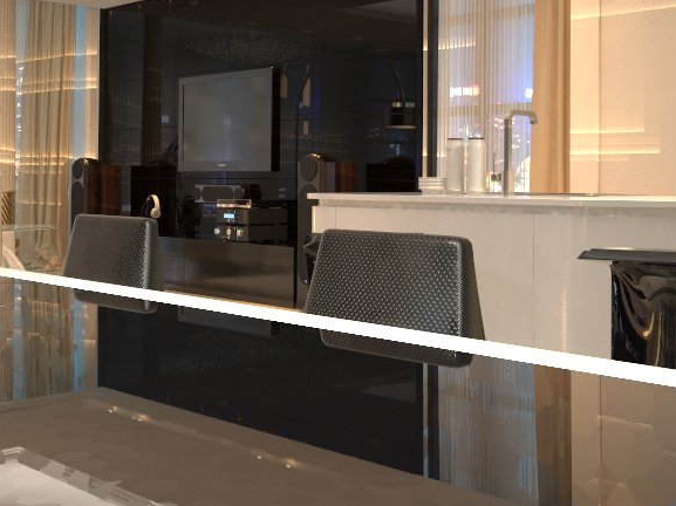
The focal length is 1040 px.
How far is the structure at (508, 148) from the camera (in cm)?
381.5
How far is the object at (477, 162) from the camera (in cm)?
384.6
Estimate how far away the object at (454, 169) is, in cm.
392.2
